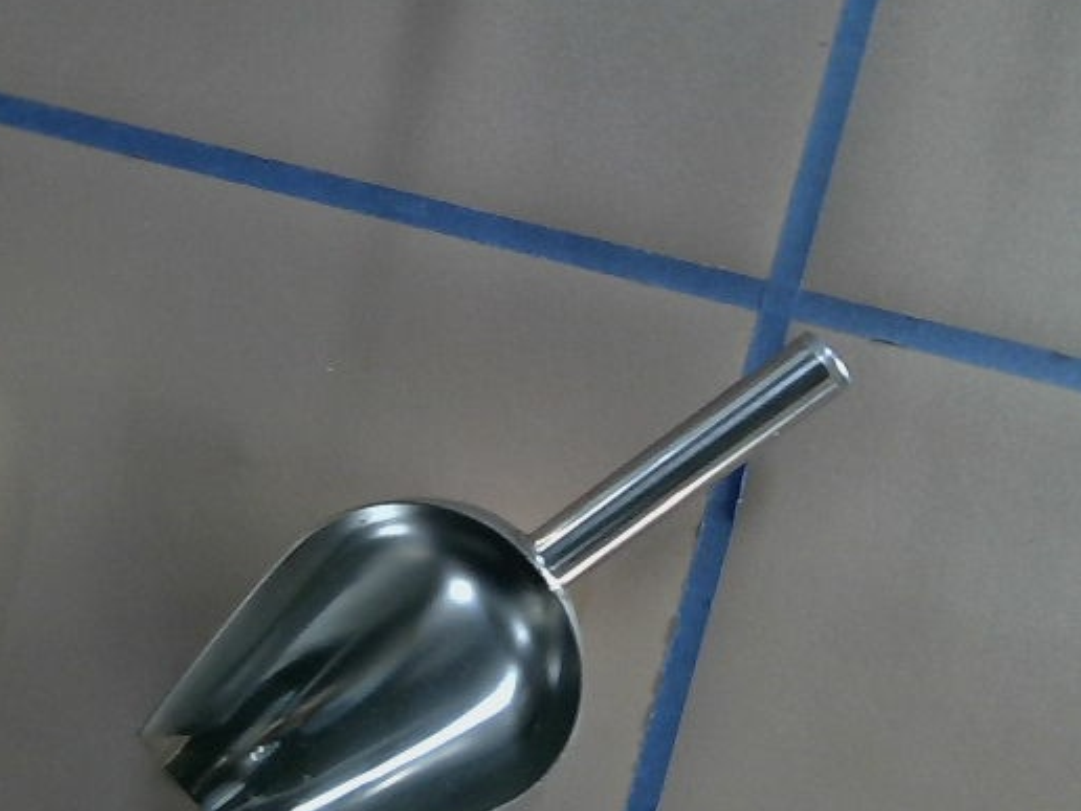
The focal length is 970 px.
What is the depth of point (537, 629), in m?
0.28
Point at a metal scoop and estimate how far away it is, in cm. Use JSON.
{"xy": [386, 692], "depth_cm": 29.2}
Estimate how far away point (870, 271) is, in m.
0.30
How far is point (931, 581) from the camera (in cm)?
30.8
